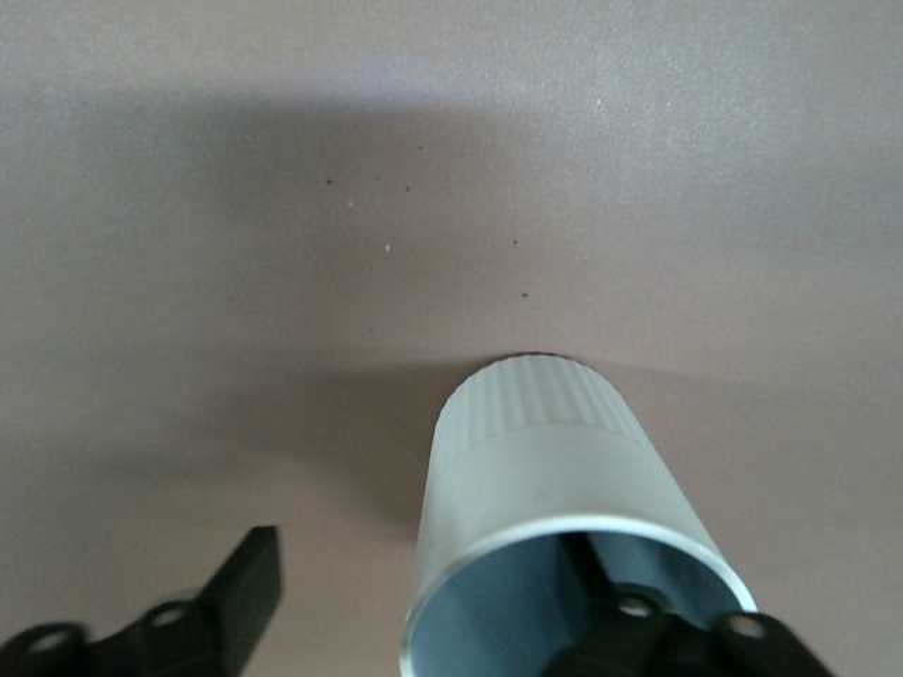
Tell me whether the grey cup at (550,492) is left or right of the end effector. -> Right.
